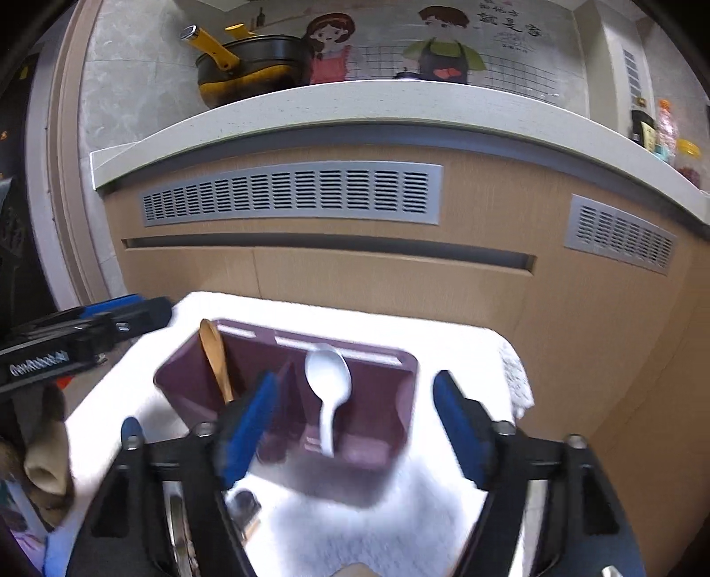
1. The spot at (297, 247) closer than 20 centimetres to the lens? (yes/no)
no
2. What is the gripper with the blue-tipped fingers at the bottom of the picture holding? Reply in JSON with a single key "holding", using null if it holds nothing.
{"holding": null}
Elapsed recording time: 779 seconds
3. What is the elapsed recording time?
779 seconds
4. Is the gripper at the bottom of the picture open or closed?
The gripper is open.
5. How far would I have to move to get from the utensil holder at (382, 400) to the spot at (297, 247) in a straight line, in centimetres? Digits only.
29.0
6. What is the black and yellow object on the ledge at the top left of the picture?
It is a cooking pot or pan with a yellow handle.
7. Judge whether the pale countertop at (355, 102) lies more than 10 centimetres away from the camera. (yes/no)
yes
